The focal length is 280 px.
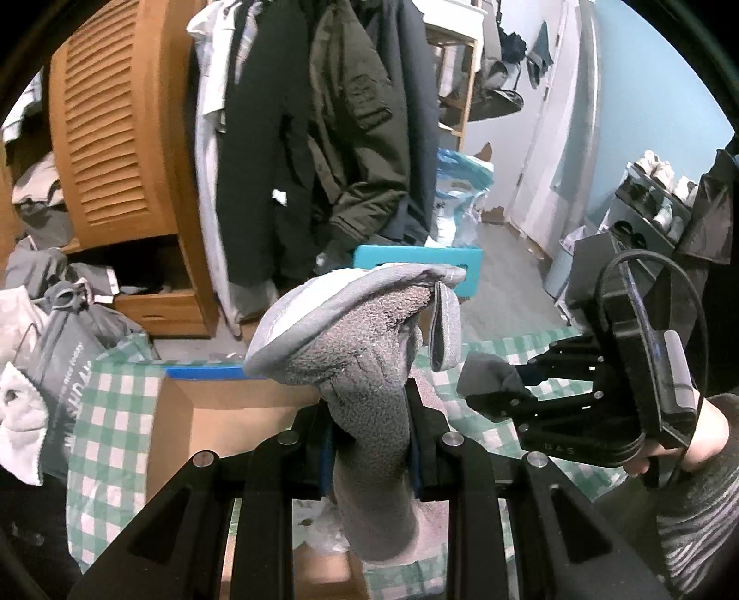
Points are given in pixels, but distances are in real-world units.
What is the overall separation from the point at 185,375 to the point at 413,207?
565 millimetres

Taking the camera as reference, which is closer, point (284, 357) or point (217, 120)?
point (284, 357)

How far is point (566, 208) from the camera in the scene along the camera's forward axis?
1.380 meters

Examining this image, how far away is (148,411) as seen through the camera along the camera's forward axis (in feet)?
1.150

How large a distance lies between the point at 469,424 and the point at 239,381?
0.365 meters

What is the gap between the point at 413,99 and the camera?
45.0 cm

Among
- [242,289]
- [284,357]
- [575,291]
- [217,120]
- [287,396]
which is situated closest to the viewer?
[284,357]

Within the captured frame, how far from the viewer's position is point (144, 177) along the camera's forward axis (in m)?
0.450

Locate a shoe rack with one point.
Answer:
(656, 203)

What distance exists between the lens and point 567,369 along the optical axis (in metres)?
0.176

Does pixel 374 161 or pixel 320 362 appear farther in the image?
pixel 374 161

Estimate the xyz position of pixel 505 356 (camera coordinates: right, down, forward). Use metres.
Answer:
(0.280, 0.092, 0.525)

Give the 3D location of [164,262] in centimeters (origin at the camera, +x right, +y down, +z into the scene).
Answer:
(-83.6, -19.9, 93.5)

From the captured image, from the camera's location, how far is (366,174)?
533 mm

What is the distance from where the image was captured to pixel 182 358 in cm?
81.4

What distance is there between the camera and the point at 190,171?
57.8 centimetres

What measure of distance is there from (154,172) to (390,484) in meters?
0.723

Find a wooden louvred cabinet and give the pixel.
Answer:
(120,129)

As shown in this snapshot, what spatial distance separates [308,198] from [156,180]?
0.381 m

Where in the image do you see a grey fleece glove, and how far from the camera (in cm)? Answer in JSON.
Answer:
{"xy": [360, 351], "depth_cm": 8.0}
